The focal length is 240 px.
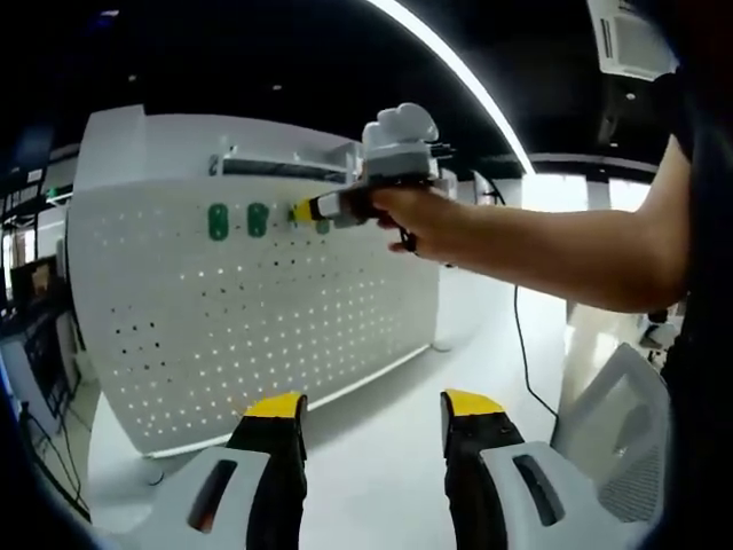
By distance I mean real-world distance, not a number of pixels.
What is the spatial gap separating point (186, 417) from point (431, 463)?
345 millimetres

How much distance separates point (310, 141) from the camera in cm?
284.5

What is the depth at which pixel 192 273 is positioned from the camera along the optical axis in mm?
232

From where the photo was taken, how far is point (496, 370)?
0.473 metres

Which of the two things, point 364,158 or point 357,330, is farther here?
point 357,330

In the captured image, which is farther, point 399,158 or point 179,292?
point 179,292

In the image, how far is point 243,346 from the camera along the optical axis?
28.8 centimetres

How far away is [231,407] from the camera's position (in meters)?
0.277

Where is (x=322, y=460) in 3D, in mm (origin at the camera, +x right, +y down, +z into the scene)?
(-66, 247, 265)

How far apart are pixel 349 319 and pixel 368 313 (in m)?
0.042

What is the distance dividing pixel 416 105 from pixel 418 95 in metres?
3.067

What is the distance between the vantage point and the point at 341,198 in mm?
235

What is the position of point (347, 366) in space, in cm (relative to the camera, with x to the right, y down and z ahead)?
(-4.2, 15.7, 42.8)

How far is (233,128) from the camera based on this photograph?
2103 mm

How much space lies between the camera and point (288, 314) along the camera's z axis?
0.333 meters

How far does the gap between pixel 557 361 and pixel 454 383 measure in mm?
303

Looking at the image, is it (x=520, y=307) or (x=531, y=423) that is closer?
(x=531, y=423)

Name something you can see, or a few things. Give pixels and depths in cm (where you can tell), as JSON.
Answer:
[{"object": "white pegboard mounting plate", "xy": [229, 321], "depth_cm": 27.2}, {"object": "white chair", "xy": [619, 402]}]
